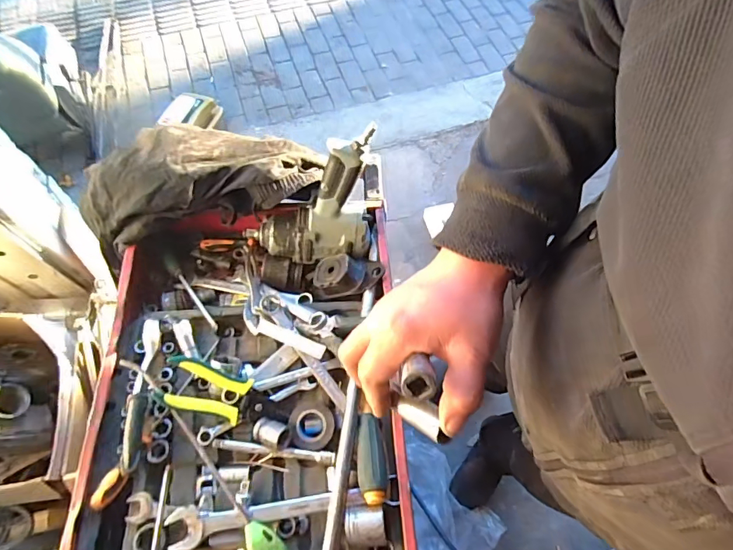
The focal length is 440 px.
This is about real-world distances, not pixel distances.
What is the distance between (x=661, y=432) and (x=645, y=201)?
0.509ft

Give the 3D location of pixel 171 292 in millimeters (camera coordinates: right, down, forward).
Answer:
(-287, 26, 647)

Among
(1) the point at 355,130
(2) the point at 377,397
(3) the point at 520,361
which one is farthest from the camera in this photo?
(1) the point at 355,130

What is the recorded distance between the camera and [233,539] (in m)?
0.490

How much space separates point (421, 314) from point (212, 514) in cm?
35.7

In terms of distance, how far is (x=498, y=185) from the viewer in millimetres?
339

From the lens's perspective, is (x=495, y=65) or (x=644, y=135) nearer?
(x=644, y=135)

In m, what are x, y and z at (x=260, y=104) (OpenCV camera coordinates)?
(-0.477, -0.770, 1.985)

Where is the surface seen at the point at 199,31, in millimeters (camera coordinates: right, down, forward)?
(-820, -1196, 2166)

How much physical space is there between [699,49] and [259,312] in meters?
0.530

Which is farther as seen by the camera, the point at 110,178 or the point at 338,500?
the point at 110,178

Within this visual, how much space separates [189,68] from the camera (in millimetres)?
2038

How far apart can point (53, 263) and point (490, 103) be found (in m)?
1.750

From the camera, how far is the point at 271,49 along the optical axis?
2.166 m

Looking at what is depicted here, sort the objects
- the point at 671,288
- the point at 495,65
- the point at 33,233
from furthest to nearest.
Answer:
the point at 495,65, the point at 33,233, the point at 671,288

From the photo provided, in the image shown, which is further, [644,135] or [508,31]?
[508,31]

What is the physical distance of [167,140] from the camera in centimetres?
61.7

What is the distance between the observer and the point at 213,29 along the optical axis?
217.5 cm

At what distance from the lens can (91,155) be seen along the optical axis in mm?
1834

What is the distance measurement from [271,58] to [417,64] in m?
0.711

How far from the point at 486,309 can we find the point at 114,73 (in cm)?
229.8

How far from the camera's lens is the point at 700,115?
0.579 feet

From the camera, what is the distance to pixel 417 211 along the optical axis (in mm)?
1616
